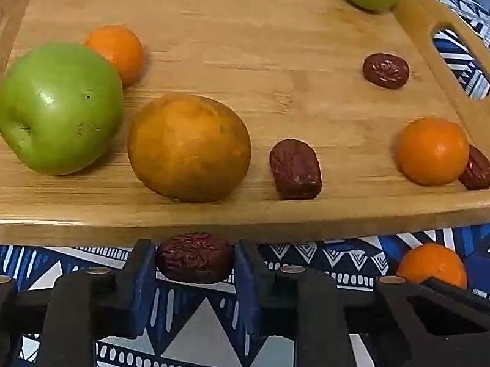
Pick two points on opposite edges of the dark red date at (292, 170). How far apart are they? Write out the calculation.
Actual size ≈ 2.3 cm
Edge pixels: (272, 175), (319, 164)
Apparent size = √((319 - 272)² + (175 - 164)²) = 48 px
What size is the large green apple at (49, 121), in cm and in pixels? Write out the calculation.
Actual size ≈ 5.7 cm
Edge pixels: (24, 163), (93, 51)
Apparent size = √((93 - 24)² + (163 - 51)²) = 132 px
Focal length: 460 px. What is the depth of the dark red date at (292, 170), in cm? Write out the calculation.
Depth = focal length × actual size / apparent size = 460 × 2.3 / 48 = 22.0 cm
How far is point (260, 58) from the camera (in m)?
0.29
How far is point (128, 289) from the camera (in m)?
0.10
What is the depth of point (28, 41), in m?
0.27
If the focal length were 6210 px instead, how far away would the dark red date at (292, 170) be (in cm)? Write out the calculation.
Depth = focal length × actual size / apparent size = 6210 × 2.3 / 48 = 297.6 cm
